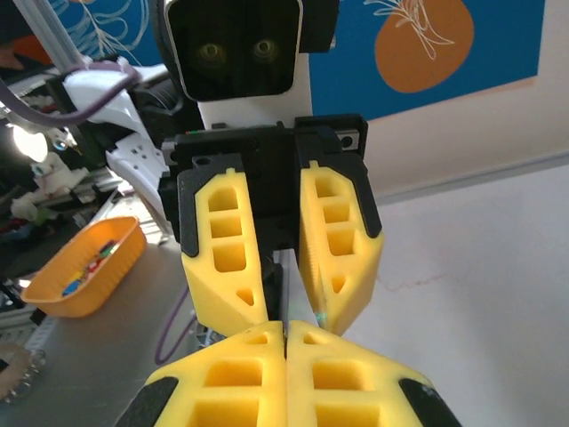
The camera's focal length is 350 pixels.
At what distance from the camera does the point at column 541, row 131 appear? 67.4 centimetres from the camera.
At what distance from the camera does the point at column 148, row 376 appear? 49.9 centimetres from the camera.
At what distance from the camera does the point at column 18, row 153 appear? 90.2 centimetres from the camera.
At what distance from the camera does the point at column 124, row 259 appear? 70.4 centimetres from the camera.
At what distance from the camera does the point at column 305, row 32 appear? 12.4 centimetres from the camera.
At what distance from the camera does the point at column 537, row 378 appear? 35.6 centimetres from the camera.
